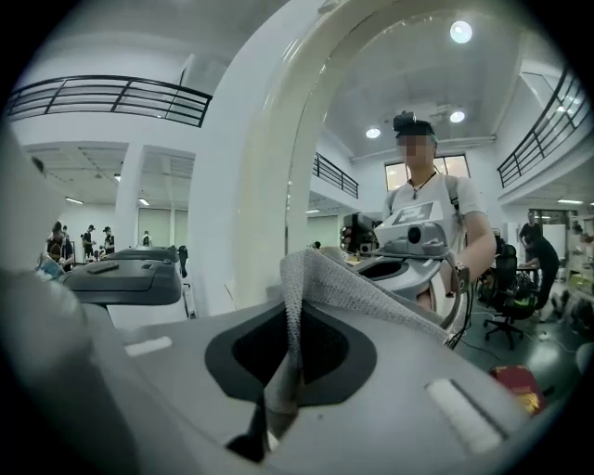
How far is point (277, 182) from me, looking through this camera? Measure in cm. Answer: 12.5
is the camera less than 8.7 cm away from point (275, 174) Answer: No.
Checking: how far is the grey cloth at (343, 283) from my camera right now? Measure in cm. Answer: 10.0
